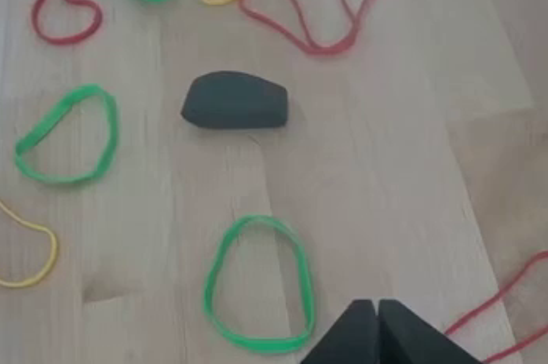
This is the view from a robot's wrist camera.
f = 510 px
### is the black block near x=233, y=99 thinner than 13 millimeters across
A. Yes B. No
B.

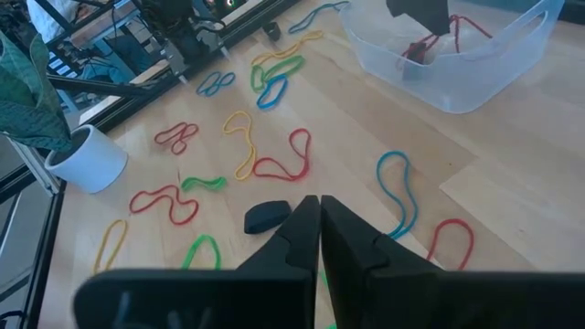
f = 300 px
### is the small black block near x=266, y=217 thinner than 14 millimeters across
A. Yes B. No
B.

